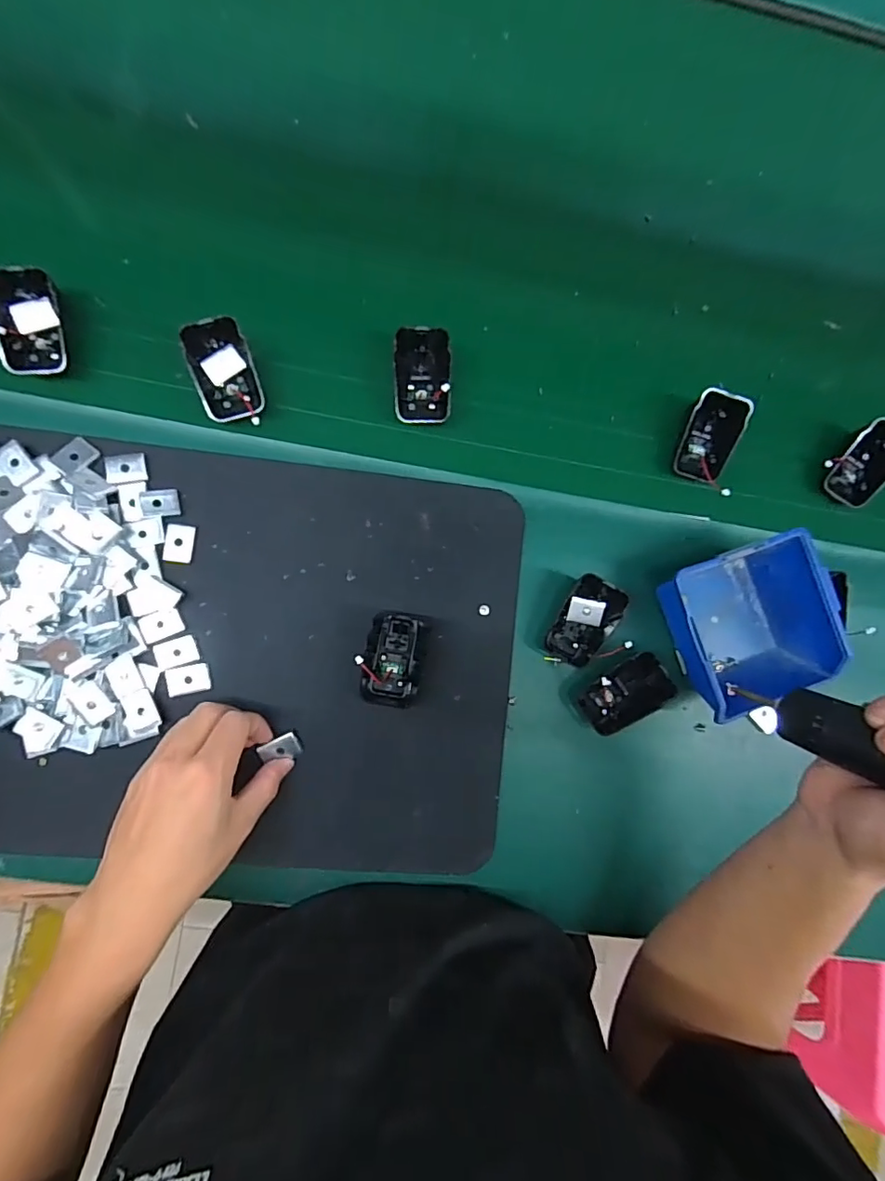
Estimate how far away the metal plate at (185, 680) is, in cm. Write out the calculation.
Opposite edges: (165, 685), (210, 676)
Actual span ≈ 3.3 cm
Span in pixels = √((210 - 165)² + (685 - 676)²) = 46 px
Focal length ≈ 530 px
Distance from the camera = focal length × actual span / span in pixels = 530 × 3.3 / 46 = 38.0 cm
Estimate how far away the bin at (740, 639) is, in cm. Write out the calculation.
Opposite edges: (676, 655), (836, 594)
Actual span ≈ 13.5 cm
Span in pixels = √((836 - 676)² + (655 - 594)²) = 171 px
Distance from the camera = focal length × actual span / span in pixels = 530 × 13.5 / 171 = 41.8 cm
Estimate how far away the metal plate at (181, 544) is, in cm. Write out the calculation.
Opposite edges: (182, 524), (175, 563)
Actual span ≈ 3.0 cm
Span in pixels = √((182 - 175)² + (563 - 524)²) = 40 px
Distance from the camera = focal length × actual span / span in pixels = 530 × 3.0 / 40 = 39.8 cm
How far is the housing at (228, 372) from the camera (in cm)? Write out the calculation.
Opposite edges: (218, 316), (256, 426)
Actual span ≈ 8.7 cm
Span in pixels = √((256 - 218)² + (426 - 316)²) = 116 px
Distance from the camera = focal length × actual span / span in pixels = 530 × 8.7 / 116 = 39.8 cm
